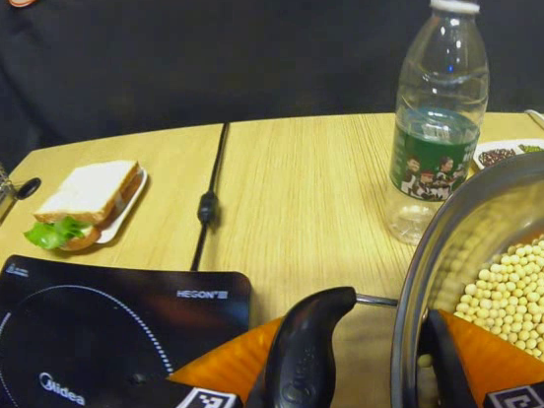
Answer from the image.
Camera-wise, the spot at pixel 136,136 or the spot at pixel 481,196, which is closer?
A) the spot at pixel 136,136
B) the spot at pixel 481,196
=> B
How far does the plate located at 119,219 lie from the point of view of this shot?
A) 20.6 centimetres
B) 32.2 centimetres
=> B
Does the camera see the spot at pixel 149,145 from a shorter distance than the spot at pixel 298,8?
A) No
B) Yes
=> A
